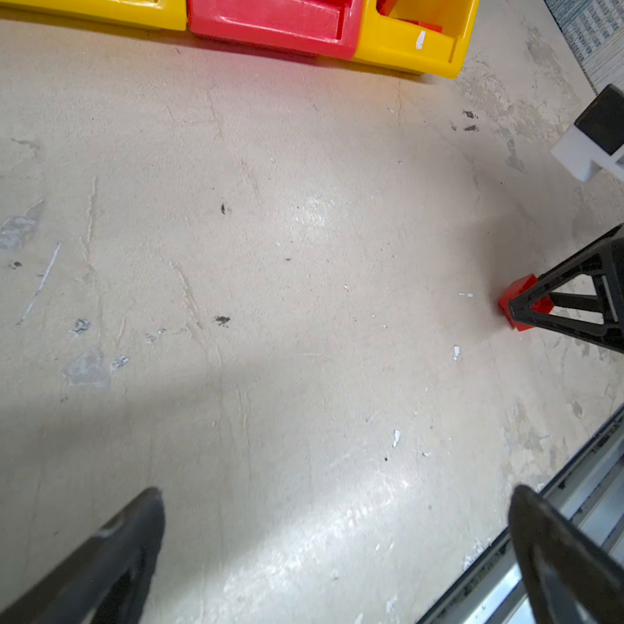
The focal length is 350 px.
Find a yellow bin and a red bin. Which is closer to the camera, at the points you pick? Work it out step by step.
Yellow bin: pixel (398, 44), depth ≈ 28.2 cm
Red bin: pixel (315, 27), depth ≈ 24.4 cm
Compare the depths: 24.4 < 28.2
Closer: red bin
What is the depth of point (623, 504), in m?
0.289
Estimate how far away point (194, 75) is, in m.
0.232
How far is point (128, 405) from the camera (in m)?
0.161
